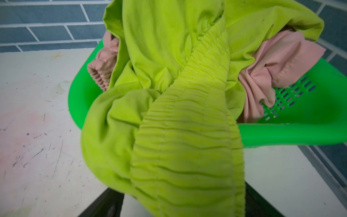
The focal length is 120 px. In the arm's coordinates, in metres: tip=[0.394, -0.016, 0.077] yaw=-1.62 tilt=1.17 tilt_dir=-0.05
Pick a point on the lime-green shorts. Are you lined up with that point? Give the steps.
Lime-green shorts: pixel (150, 37)
Where the gripper would land, going straight down: (174, 196)
Offset right in the image ≈ -0.023 m
Offset up in the image ≈ 0.101 m
Image right, in the arm's axes = (cos(yaw), sin(yaw)) = (cos(-1.62), sin(-1.62)) = (-0.049, -0.999)
Image up, in the arm's axes = (-sin(yaw), cos(yaw)) = (0.999, -0.049)
Move = offset right × image right + offset up × image up = -0.023 × (-0.049, -0.999) + 0.101 × (0.999, -0.049) = (0.102, 0.018) m
Goal = tip + move = (0.394, -0.016) + (0.102, 0.018) = (0.496, 0.002) m
Length of the move = √(0.102² + 0.018²) = 0.104 m
Lined up (within 0.02 m)? 0.104 ≥ 0.02, so no
